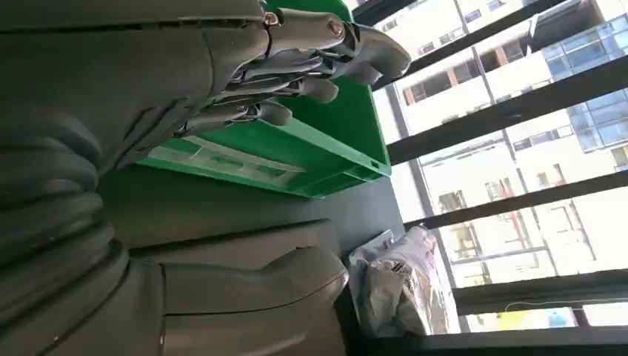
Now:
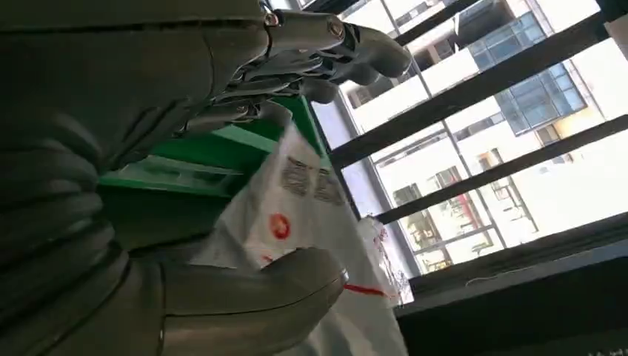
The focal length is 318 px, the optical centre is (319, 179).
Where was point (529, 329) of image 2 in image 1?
out of view
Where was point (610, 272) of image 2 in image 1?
out of view
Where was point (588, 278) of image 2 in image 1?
out of view
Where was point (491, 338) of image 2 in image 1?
out of view
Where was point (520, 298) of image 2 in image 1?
out of view
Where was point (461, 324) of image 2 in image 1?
out of view
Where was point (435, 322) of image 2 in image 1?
out of view
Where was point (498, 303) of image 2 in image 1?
out of view
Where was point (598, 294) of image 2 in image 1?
out of view
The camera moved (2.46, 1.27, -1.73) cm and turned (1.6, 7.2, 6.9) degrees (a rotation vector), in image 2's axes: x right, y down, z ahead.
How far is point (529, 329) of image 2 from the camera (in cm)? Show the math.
In image 1: out of view, so can't triangulate
Depth: about 30.0 cm
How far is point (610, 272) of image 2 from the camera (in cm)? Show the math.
In image 1: out of view, so can't triangulate
Depth: about 27.3 cm
